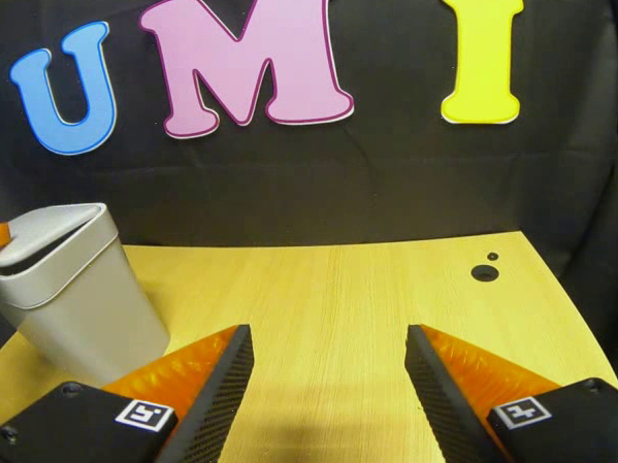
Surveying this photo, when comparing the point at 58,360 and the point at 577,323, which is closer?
the point at 58,360

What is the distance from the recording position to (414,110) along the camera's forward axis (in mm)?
539

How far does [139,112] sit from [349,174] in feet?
1.473

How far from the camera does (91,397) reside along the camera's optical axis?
0.072 meters

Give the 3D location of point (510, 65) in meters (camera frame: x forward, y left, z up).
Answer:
(0.458, -0.373, 0.337)

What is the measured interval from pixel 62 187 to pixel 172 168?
0.322 meters

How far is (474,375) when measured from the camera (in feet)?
0.329

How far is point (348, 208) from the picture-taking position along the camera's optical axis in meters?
0.683

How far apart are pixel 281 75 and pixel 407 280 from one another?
0.486 meters

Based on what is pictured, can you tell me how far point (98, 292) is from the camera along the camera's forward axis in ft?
1.250

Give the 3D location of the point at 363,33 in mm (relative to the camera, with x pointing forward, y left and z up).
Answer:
(458, -91, 371)

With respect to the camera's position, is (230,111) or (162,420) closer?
(162,420)

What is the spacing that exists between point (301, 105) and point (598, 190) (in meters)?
0.747

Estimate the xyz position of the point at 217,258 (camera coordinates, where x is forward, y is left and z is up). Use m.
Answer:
(0.759, 0.214, -0.074)

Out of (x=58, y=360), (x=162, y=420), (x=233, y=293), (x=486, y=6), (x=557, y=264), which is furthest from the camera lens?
(x=557, y=264)

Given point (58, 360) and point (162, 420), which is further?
point (58, 360)

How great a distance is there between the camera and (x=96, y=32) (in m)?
0.452

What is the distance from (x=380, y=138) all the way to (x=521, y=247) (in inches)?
17.04

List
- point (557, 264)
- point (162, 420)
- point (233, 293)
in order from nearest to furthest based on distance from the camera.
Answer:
1. point (162, 420)
2. point (233, 293)
3. point (557, 264)

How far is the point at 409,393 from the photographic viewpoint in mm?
393

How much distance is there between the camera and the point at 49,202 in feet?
2.214

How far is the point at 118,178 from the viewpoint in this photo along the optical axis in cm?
65.6

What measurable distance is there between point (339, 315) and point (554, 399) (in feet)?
1.648
